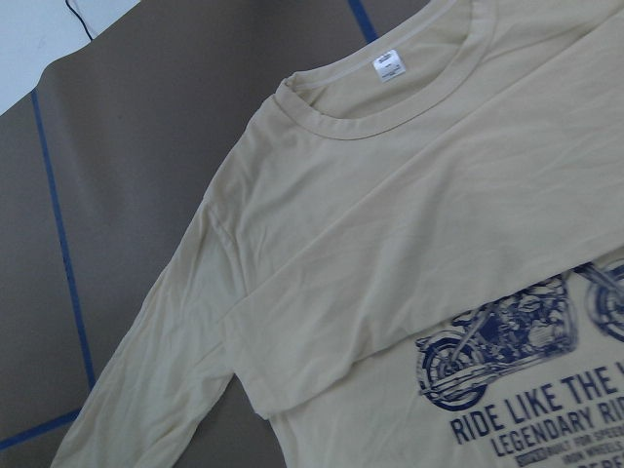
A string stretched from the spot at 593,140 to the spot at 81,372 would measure 51.5 centimetres.
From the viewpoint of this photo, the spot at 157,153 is 47.0 centimetres away.
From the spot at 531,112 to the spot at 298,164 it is 18.8 centimetres.
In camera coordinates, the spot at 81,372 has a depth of 47.8 centimetres.
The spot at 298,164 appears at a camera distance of 39.9 centimetres.
